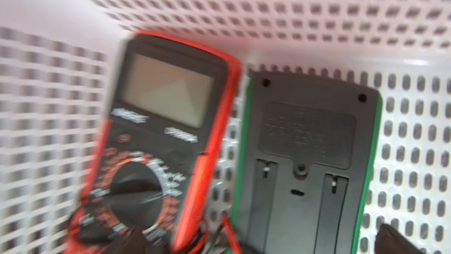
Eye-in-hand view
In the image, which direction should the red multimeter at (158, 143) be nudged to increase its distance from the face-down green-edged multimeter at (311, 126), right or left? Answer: left
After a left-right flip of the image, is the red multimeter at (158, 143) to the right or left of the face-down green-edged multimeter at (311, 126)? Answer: right
